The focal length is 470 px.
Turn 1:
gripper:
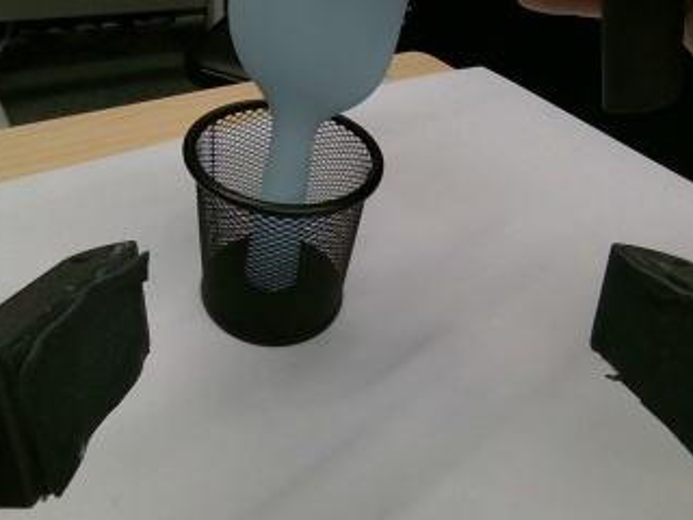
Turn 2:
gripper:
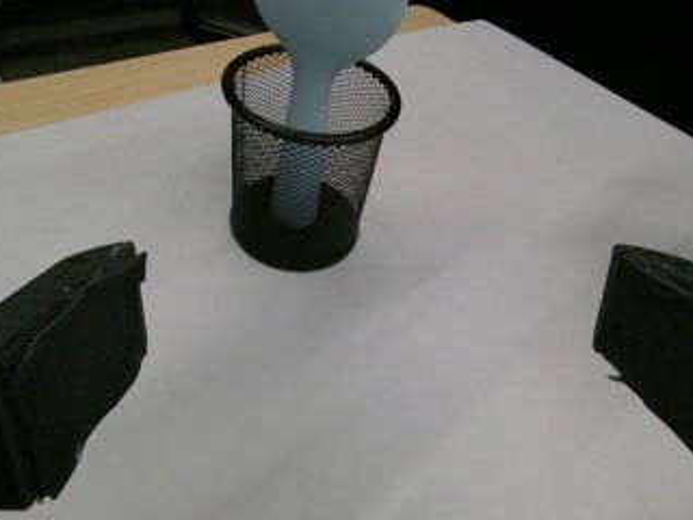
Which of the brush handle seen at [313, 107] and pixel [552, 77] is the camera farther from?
pixel [552, 77]
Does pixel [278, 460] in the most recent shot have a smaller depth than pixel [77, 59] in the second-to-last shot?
yes
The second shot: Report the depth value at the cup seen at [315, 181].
approximately 9.1 inches
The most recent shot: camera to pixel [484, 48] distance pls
approximately 21.4 inches
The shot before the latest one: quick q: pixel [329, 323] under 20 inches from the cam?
yes
